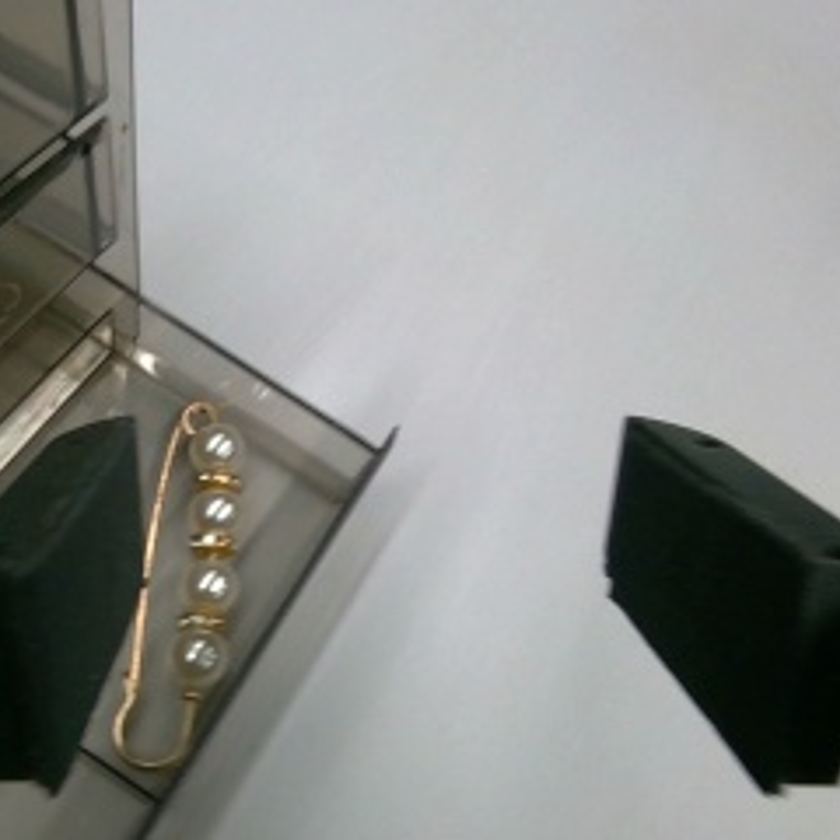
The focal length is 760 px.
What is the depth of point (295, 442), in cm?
17.5
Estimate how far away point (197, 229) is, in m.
0.207
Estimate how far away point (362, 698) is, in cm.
15.9
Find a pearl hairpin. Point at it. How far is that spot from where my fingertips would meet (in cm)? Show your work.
Where the fingertips would meet: pixel (376, 470), depth ≈ 11.4 cm
Pearl hairpin: pixel (215, 442), depth ≈ 17.4 cm
Forward = object depth − fingertip depth = 17.4 − 11.4 = 6.0 cm
Right of the fingertips ≈ -3.2 cm
Down from the fingertips ≈ -0.2 cm
Straight-line distance = √(forward² + right² + down²) = √(6.0² + (-3.2)² + (-0.2)²) = 6.8 cm
